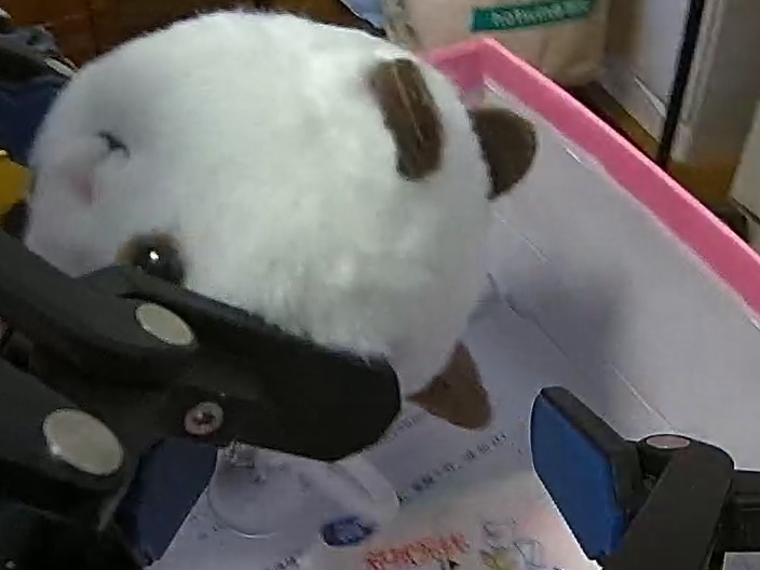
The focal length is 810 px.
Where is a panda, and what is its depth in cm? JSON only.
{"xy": [273, 170], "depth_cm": 10.4}
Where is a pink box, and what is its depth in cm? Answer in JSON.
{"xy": [705, 224], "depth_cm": 16.4}
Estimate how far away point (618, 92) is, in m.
1.338
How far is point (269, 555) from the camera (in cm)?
21.4
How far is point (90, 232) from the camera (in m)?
0.108
